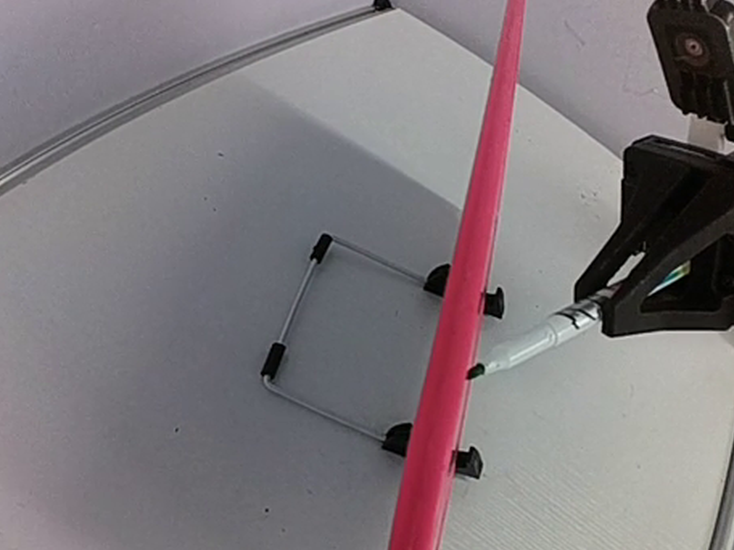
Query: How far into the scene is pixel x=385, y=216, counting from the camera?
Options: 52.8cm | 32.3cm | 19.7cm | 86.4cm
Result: 52.8cm
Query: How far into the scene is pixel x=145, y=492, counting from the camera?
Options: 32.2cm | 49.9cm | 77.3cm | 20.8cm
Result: 32.2cm
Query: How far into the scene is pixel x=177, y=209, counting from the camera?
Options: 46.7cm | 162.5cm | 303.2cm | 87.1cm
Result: 46.7cm
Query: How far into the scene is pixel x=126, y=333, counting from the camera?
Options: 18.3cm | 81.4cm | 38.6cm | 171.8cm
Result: 38.6cm
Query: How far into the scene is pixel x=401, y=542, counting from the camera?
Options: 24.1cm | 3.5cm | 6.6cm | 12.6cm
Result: 6.6cm
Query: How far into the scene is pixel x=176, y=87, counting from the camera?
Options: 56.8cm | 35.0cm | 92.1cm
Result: 56.8cm
